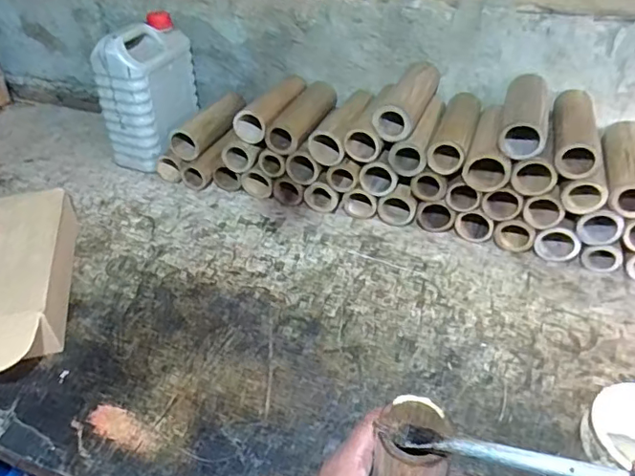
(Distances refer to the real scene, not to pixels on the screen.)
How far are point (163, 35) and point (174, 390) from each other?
0.597 meters

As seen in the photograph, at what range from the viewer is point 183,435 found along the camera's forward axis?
56.9 centimetres

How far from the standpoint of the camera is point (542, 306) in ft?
2.330

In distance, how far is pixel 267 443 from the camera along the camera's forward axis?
0.560 meters

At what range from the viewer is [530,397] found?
0.601 meters

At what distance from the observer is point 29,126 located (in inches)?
42.74

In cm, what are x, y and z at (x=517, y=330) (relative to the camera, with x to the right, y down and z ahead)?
(24.8, 11.5, 67.7)

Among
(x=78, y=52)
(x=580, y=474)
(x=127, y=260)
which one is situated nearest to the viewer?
(x=580, y=474)

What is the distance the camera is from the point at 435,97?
0.872 meters

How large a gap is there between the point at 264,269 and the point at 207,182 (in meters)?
0.230

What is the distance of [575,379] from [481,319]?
123 mm

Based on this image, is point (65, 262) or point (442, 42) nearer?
point (65, 262)

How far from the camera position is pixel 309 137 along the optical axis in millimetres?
808

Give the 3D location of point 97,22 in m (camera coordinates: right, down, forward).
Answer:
(-0.433, -0.424, 1.026)

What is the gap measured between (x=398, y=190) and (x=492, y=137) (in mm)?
150

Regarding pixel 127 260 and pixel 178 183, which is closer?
pixel 127 260

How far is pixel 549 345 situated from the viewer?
0.658 meters

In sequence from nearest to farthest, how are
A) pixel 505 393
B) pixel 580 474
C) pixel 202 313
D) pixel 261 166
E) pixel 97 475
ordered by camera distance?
pixel 580 474 < pixel 97 475 < pixel 505 393 < pixel 202 313 < pixel 261 166

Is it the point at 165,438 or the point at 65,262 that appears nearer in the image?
the point at 165,438

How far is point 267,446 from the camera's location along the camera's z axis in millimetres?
557

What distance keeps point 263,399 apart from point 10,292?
33.2 centimetres

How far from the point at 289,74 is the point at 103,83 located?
31.5 centimetres

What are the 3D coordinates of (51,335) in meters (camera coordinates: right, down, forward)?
(-0.328, 0.120, 0.641)
